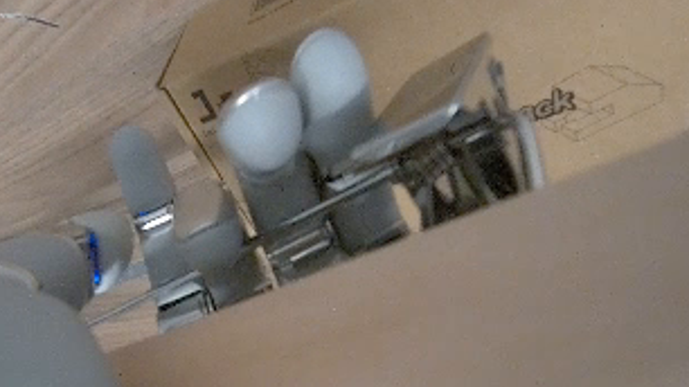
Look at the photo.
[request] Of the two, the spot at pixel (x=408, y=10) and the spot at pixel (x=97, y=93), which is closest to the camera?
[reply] spot at pixel (x=408, y=10)
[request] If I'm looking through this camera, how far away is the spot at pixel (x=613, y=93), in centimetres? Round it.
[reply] 23
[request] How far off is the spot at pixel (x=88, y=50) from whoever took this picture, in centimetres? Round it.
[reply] 29
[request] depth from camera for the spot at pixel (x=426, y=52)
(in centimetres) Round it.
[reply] 22
